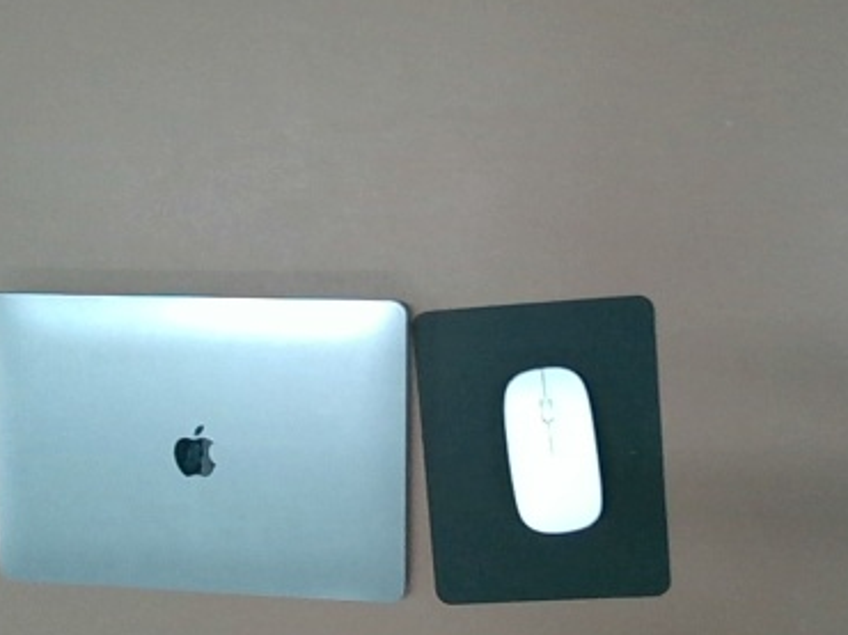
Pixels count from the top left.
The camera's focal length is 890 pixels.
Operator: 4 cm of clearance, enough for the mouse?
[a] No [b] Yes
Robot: a
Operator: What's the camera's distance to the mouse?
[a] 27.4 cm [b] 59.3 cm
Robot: b
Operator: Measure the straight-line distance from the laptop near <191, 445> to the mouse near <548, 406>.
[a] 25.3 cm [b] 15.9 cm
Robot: a
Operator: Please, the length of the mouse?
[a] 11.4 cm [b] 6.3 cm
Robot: a
